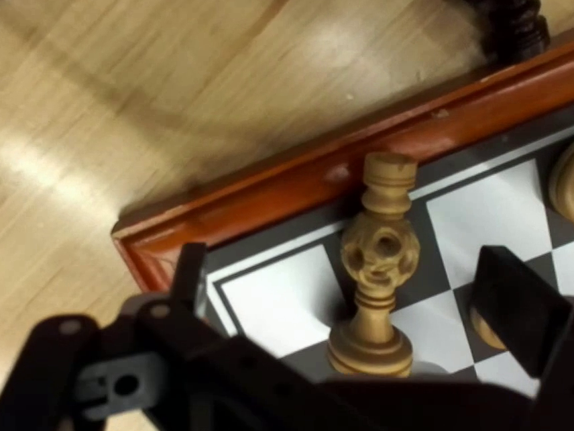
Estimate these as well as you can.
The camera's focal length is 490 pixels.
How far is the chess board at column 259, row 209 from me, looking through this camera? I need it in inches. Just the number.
6.8
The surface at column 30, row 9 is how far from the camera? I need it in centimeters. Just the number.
15.0
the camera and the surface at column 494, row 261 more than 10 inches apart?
Nope.
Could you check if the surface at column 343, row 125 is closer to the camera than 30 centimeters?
Yep.
